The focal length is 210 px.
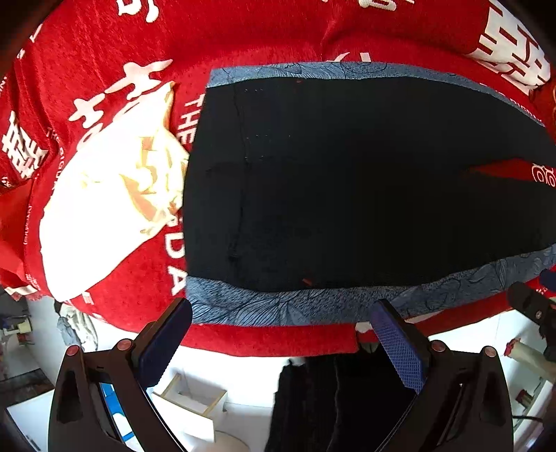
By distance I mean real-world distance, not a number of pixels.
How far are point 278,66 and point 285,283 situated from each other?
299 millimetres

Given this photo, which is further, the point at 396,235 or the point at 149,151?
the point at 149,151

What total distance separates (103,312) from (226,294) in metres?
0.284

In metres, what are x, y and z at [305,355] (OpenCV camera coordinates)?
(0.033, 0.149, 0.240)

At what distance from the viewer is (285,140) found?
0.712 ft

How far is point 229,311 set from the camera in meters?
0.204

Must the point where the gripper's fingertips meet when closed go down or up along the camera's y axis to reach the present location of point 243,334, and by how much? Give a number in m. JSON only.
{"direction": "down", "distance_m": 0.083}

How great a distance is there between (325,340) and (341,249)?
0.381 ft

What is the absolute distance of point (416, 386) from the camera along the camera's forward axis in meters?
0.052

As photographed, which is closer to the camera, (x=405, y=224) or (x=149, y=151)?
(x=405, y=224)

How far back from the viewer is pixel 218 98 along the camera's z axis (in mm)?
238

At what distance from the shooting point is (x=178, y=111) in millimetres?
263

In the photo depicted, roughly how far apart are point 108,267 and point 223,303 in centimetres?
22.1

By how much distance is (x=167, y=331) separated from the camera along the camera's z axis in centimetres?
8.2

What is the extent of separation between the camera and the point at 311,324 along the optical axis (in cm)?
20.1

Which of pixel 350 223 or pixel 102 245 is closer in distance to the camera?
pixel 350 223

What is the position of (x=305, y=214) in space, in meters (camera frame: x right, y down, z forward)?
(0.024, -0.021, 0.201)

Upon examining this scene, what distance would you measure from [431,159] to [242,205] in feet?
0.720

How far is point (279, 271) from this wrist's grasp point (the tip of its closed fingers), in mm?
71

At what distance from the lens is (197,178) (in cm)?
22.3

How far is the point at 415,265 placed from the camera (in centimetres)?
17.8

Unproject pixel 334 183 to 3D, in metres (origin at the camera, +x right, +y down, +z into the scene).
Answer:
(0.054, -0.052, 0.202)

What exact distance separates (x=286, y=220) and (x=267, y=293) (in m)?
0.072

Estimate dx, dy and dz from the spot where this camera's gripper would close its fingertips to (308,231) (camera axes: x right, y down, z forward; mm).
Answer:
(28, -39, 69)

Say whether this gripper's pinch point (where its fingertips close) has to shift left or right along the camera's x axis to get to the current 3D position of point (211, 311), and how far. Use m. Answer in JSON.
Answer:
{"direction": "left", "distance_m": 0.071}
